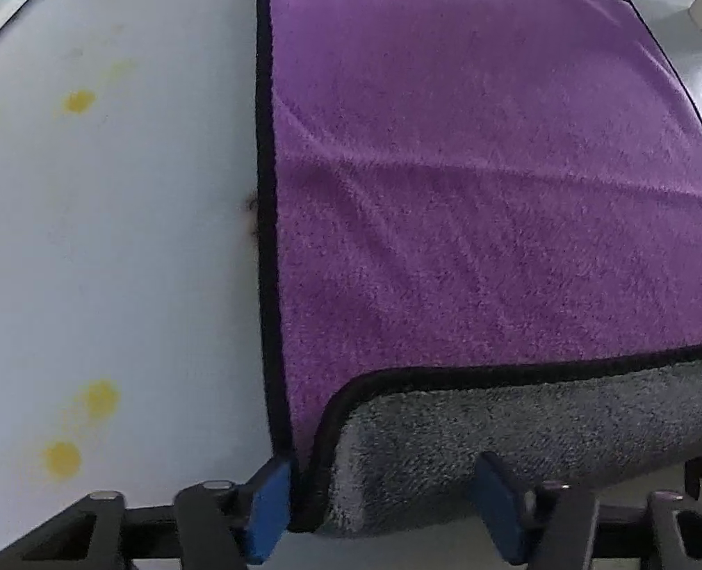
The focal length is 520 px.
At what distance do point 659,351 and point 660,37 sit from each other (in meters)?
0.29

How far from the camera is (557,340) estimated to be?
0.20 metres

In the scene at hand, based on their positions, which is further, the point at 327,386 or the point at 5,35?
the point at 5,35

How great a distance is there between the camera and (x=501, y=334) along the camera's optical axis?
19.9 cm

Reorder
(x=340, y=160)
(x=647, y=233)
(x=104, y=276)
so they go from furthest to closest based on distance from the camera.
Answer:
(x=647, y=233) > (x=340, y=160) > (x=104, y=276)

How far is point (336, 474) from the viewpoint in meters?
0.15

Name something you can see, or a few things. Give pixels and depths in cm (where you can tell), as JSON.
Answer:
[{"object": "pale round table", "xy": [41, 266], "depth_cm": 17.9}, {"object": "purple towel", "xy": [459, 147], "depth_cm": 23.1}, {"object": "grey band", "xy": [528, 432]}]

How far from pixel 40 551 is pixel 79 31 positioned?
0.26m

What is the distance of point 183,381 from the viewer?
174mm

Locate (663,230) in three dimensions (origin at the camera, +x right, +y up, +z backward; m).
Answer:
(0.167, 0.034, -0.243)

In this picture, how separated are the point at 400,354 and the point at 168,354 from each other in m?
0.08

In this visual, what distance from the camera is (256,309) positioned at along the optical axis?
18.9 centimetres

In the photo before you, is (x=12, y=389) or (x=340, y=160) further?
(x=340, y=160)

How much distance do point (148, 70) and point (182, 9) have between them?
50mm

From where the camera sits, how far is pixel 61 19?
0.23 meters

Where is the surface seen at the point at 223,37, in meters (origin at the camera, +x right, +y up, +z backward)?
(-0.066, 0.126, -0.237)

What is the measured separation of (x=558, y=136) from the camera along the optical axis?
25.0cm

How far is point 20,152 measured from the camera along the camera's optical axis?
194 millimetres
